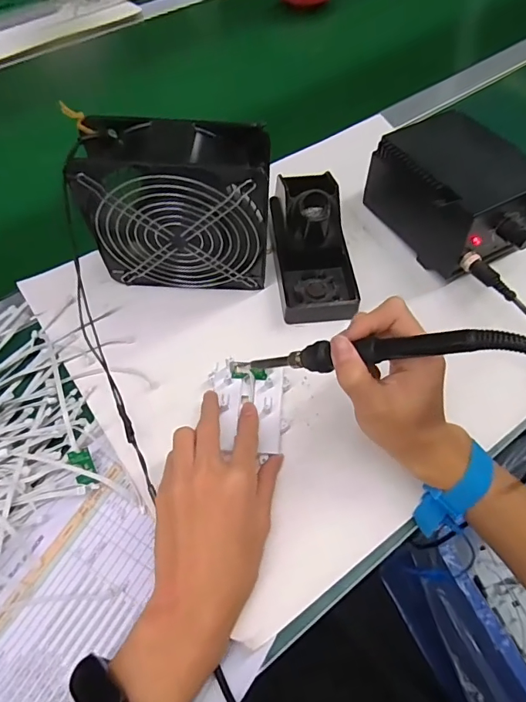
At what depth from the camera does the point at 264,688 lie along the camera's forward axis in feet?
1.706

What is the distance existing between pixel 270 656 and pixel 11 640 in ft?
0.571

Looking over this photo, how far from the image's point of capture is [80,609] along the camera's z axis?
0.318 m

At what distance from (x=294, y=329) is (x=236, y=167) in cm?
15.3

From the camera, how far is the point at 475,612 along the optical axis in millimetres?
465

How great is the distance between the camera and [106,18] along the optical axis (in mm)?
707

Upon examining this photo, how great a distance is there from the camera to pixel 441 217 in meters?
0.428

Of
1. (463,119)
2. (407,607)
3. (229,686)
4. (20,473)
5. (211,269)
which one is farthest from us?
(407,607)

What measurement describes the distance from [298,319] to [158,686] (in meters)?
0.294

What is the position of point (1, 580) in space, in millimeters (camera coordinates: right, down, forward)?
(-184, 161, 322)

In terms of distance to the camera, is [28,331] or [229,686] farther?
[28,331]

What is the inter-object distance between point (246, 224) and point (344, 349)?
14.3cm

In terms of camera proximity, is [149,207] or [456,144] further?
[456,144]

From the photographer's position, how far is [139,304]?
1.475ft

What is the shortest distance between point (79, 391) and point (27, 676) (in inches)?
7.98

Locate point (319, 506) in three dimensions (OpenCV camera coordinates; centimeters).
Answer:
(4.5, 12.4, 36.6)

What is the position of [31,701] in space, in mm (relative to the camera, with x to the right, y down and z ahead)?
(-147, 222, 291)

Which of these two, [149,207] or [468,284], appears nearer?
[149,207]

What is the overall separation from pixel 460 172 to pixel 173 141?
0.259 metres

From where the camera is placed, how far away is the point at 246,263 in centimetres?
41.7

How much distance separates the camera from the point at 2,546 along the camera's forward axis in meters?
0.326

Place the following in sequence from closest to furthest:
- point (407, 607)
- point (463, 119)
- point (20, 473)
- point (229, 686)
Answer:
point (229, 686) → point (20, 473) → point (463, 119) → point (407, 607)

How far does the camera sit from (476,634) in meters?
0.462
